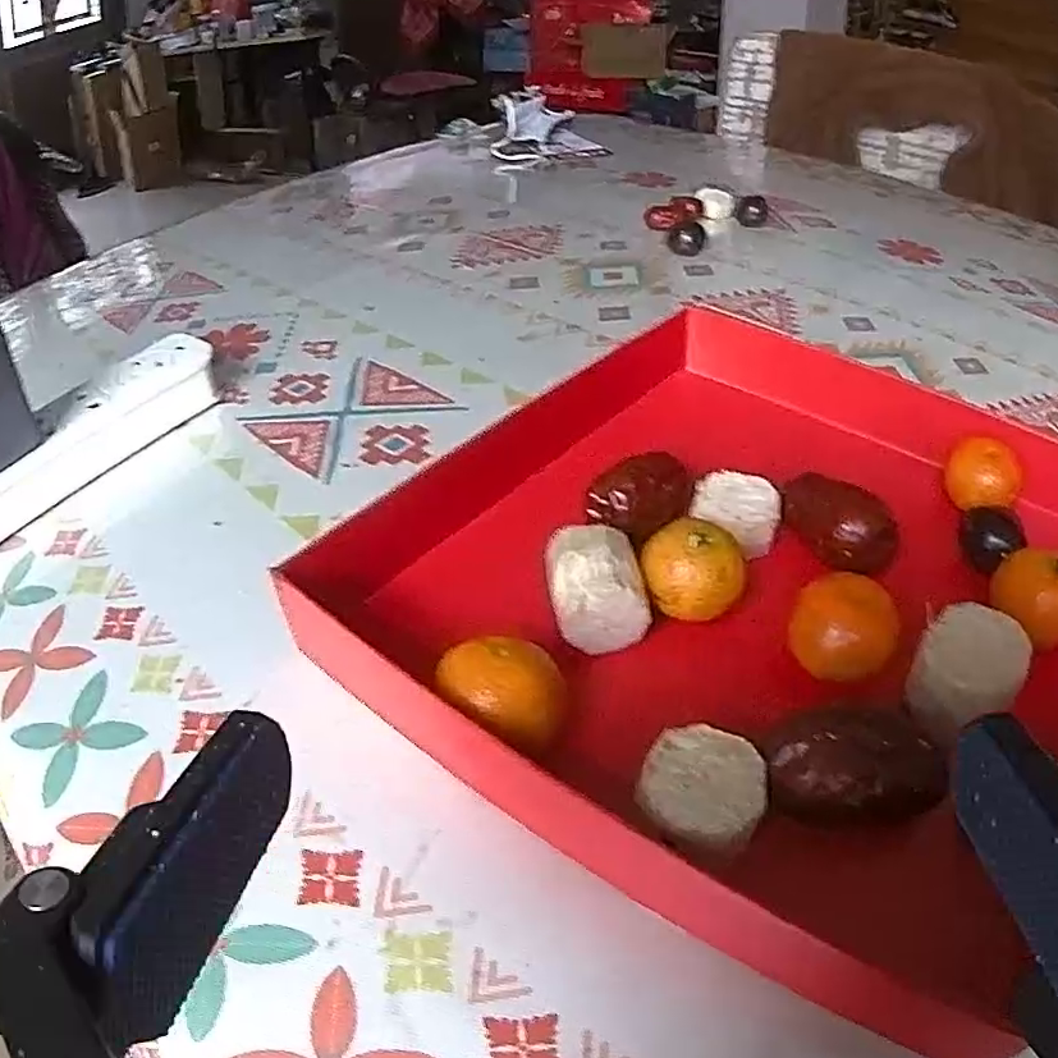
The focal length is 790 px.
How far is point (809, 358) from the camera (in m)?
0.337
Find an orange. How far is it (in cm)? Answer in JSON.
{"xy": [843, 621], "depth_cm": 21.7}
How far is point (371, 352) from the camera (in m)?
0.396
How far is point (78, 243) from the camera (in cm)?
103.3
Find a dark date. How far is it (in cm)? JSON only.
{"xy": [843, 522], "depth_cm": 25.5}
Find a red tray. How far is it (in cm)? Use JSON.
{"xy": [885, 926], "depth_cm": 16.6}
